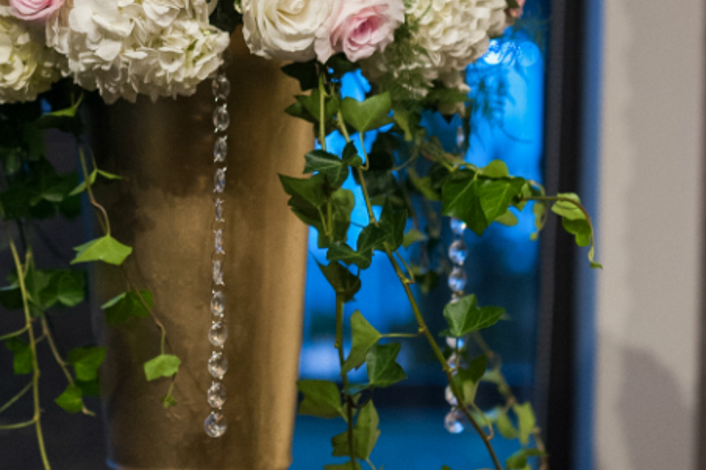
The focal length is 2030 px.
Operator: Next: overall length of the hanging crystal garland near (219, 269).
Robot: 0.9 feet.
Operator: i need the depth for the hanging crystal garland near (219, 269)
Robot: 4.7 feet.
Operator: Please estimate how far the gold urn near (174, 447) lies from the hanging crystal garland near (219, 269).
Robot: 0.4 feet.
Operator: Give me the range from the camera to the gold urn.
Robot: 4.8 feet.
